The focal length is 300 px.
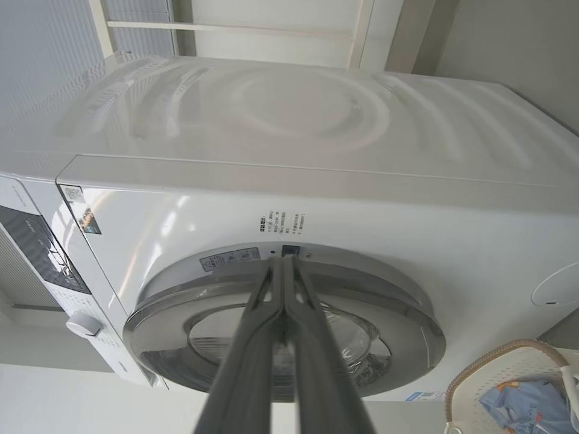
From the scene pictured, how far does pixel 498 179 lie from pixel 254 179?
280 mm

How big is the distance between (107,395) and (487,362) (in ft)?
6.74

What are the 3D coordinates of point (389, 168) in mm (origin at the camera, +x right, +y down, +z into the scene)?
(112, -54, 343)

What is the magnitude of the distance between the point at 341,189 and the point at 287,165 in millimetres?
64

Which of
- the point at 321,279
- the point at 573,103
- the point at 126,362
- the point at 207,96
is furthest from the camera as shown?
the point at 126,362

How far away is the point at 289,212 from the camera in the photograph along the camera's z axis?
0.942 feet

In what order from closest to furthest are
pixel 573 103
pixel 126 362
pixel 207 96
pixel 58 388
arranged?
pixel 207 96 < pixel 573 103 < pixel 126 362 < pixel 58 388

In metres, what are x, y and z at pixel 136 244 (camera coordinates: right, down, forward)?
(-0.164, 0.029, 0.309)

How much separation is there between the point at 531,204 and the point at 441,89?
340 millimetres

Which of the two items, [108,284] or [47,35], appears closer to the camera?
[108,284]

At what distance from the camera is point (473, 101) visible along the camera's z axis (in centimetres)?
54.4

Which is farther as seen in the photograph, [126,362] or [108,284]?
[126,362]

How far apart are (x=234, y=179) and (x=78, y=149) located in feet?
0.58

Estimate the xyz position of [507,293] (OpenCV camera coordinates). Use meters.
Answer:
(0.279, 0.098, 0.392)

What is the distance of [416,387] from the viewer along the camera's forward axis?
0.63 metres

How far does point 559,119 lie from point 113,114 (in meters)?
0.70

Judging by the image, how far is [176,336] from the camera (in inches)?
14.51

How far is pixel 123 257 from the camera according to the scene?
32.5 cm

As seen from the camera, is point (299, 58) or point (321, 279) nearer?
point (321, 279)

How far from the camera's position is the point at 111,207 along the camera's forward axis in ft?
0.91

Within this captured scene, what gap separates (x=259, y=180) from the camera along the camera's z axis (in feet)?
0.98

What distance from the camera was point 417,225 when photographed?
301 millimetres

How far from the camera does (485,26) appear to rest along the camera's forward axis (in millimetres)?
706
